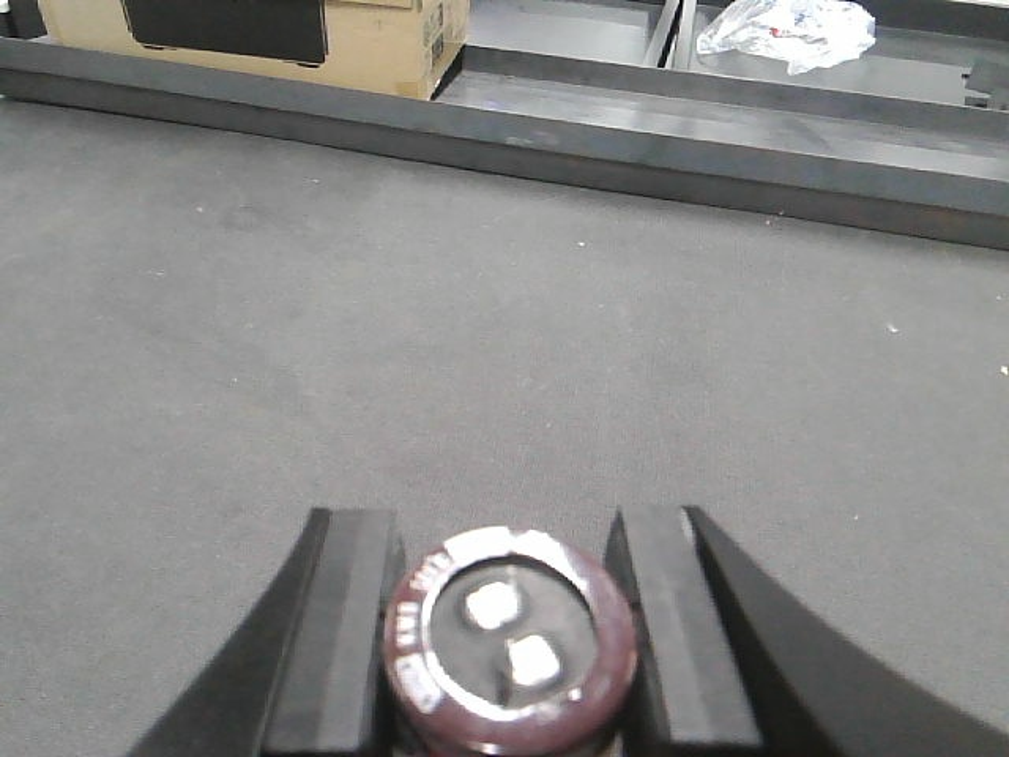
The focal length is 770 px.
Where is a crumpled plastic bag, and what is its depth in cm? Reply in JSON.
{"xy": [787, 29], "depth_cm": 140.5}
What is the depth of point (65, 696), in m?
0.44
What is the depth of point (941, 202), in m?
0.83
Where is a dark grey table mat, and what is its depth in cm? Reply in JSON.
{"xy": [475, 316], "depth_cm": 71.5}
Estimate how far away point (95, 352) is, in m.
0.65
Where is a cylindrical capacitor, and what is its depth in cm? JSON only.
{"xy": [508, 639], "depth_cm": 8.9}
